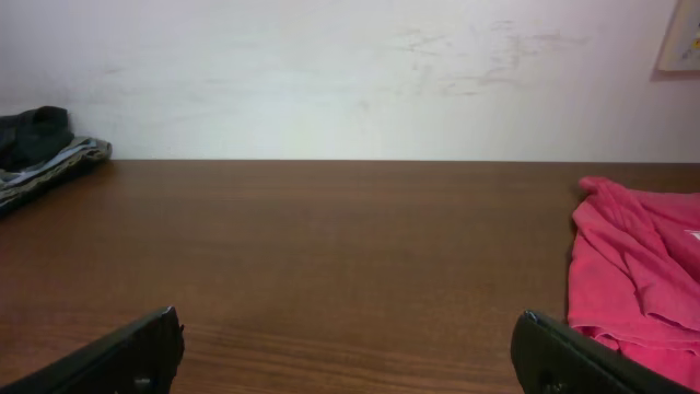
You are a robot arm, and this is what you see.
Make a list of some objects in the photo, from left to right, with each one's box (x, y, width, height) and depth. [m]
- dark folded clothing: [0, 106, 73, 65]; 0.589 m
- pink cloth: [568, 177, 132, 214]; 0.343 m

